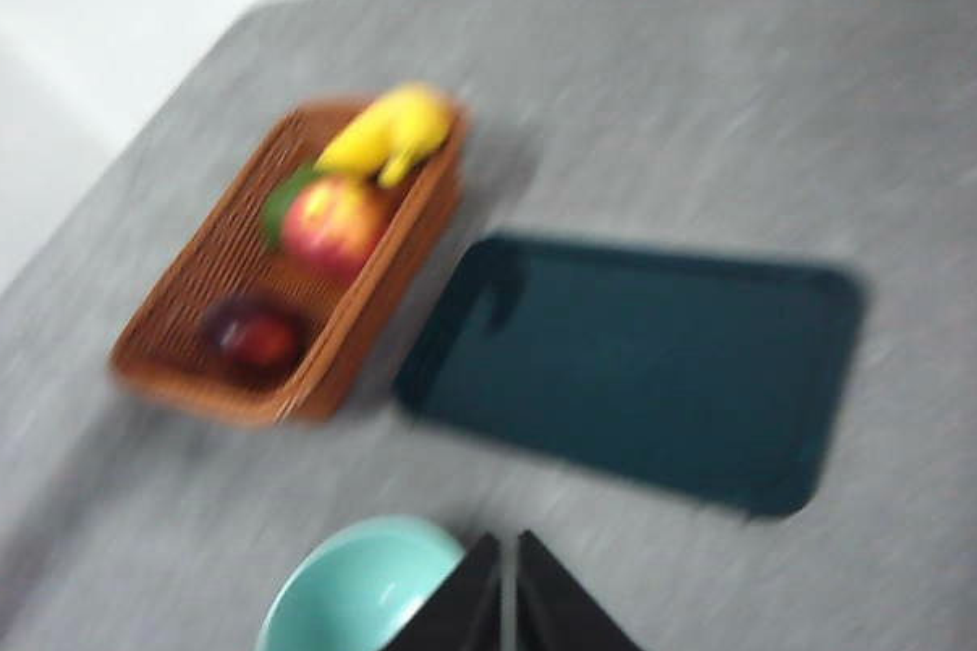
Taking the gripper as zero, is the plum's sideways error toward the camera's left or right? left
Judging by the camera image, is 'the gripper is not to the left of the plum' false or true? true
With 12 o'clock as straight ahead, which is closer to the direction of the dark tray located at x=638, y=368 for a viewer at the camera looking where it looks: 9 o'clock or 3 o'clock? 3 o'clock
